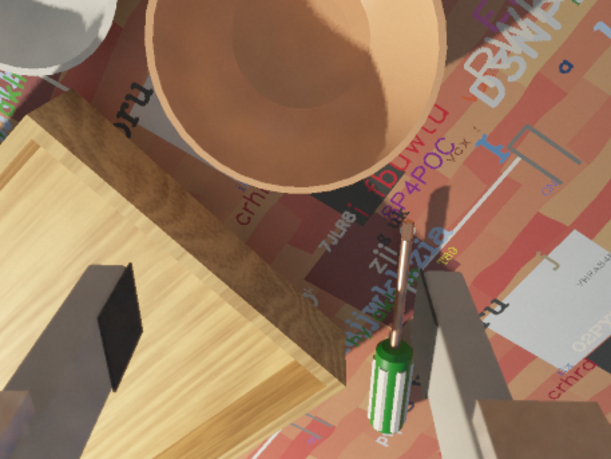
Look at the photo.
200 millimetres — is the tray at (x=187, y=344) closer than that to the camera? (Y/N) -> N
Estimate depth: the screwdriver at (x=393, y=356). No need to be exact. Spell it out. -> Three hundred eight millimetres
Estimate the distance between the camera and the point at (x=527, y=380). No need to be exact. Spell it out. -> Three hundred thirty-eight millimetres
What's the distance from my viewpoint to the bowl at (x=296, y=39)? No need to be exact. Spell it out. -> Two hundred forty-two millimetres
Depth-wise, the point at (x=341, y=106) or the point at (x=221, y=418): which comes first? -> The point at (x=341, y=106)
Which is closer to where the photo was taken from, the point at (x=257, y=365) or the point at (x=326, y=233)? -> The point at (x=326, y=233)
Report the point-to-point distance between the bowl at (x=296, y=39) and the tray at (x=187, y=344). No need to be exact. Spell it out. -> One hundred ninety-two millimetres
Estimate how far from the lens the point at (x=336, y=340) is. No need to be exact. Spell it out. -> Three hundred thirteen millimetres
